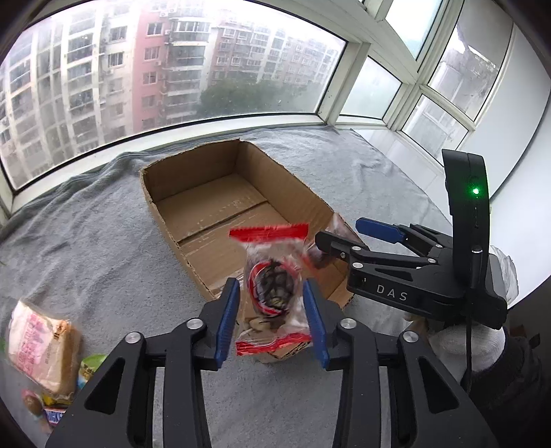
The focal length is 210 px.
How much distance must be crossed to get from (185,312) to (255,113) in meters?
0.463

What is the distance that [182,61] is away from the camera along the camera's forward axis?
0.838 feet

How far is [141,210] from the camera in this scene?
247 millimetres

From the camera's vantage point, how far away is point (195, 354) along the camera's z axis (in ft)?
0.201

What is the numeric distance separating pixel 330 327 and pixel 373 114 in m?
1.131

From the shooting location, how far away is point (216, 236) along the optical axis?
0.828 feet

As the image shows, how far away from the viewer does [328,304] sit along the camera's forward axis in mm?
85

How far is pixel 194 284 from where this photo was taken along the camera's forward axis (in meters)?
0.211

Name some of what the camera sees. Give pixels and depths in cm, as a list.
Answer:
- grey blanket (103, 241): 20.2 cm
- red-edged snack packet (273, 286): 10.4 cm
- cardboard box (206, 192): 29.0 cm

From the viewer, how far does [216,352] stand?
0.209ft

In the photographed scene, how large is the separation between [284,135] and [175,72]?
11.70 inches

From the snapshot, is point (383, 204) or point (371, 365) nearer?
point (371, 365)

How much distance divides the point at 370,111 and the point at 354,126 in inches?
9.61

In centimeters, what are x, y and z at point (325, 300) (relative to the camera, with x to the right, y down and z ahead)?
(2.4, 3.2, 8.9)

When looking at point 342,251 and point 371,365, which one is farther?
point 342,251

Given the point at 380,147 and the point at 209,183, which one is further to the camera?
the point at 380,147

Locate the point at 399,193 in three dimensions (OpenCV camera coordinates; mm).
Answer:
(339, -95, 483)

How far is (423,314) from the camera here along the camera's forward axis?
94 millimetres
